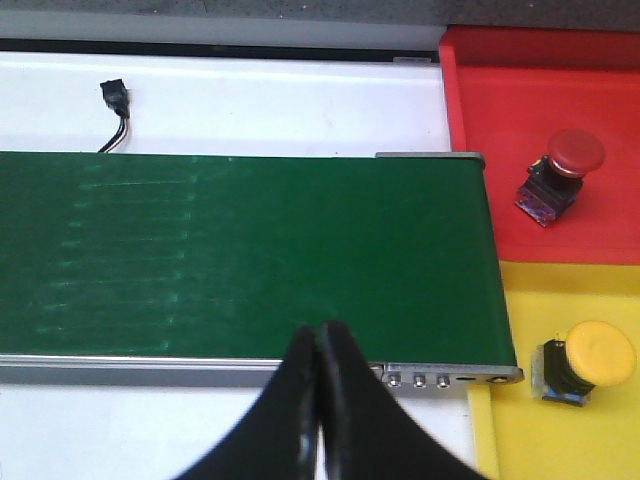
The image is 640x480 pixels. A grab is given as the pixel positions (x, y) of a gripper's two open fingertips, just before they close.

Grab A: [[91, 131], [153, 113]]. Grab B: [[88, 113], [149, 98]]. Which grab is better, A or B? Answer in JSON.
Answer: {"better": "B", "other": "slips"}

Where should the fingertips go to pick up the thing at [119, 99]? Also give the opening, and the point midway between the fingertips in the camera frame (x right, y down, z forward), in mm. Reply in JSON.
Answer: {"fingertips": [[96, 109], [141, 97]], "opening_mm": 42, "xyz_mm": [-188, -119, 471]}

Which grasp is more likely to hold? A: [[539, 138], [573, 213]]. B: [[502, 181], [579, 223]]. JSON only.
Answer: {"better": "A", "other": "slips"}

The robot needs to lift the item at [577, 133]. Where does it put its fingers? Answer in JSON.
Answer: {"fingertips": [[523, 154], [597, 194]]}

